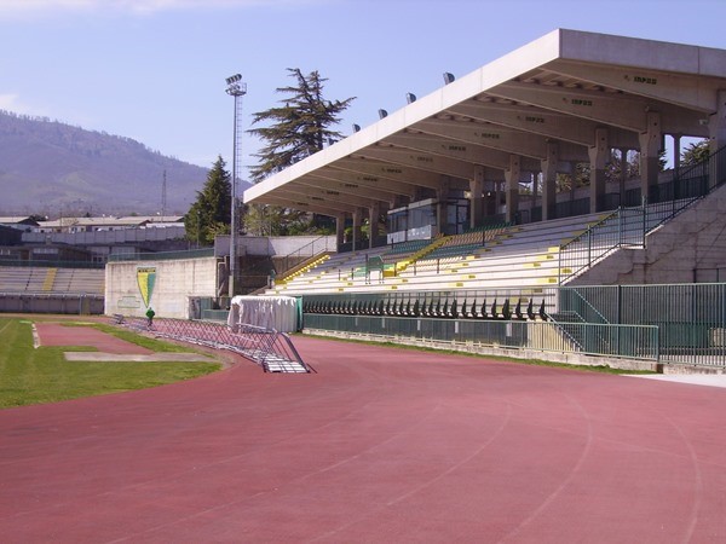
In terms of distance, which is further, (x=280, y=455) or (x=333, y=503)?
(x=280, y=455)

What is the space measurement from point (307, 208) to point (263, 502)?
6771cm

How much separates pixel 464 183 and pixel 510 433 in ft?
155

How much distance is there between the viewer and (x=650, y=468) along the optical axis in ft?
34.4

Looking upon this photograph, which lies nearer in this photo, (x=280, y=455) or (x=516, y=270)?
(x=280, y=455)

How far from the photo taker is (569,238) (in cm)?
3872

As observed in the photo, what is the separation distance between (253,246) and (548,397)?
187ft

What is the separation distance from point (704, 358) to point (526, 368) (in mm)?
4976

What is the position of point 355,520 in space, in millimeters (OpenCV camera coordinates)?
(-65, 2065, 8000)

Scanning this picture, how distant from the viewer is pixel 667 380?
71.6 feet

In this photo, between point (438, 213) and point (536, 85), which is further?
point (438, 213)

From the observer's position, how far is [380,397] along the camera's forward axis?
18094 millimetres

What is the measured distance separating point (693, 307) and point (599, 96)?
14769mm

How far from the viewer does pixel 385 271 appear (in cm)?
5484

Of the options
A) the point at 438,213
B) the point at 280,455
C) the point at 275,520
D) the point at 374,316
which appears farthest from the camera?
the point at 438,213

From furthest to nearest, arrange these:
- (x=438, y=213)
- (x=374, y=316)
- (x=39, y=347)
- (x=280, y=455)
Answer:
(x=438, y=213)
(x=374, y=316)
(x=39, y=347)
(x=280, y=455)

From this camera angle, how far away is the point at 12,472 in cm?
1012

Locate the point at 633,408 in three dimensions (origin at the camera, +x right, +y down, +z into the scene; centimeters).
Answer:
(457, 230, 1627)

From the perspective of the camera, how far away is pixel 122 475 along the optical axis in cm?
989

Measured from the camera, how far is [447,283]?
44469 millimetres

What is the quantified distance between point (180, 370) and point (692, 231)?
18.2 m

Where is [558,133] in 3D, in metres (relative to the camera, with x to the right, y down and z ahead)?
(8.42, -5.97, 41.53)

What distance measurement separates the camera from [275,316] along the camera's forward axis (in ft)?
173
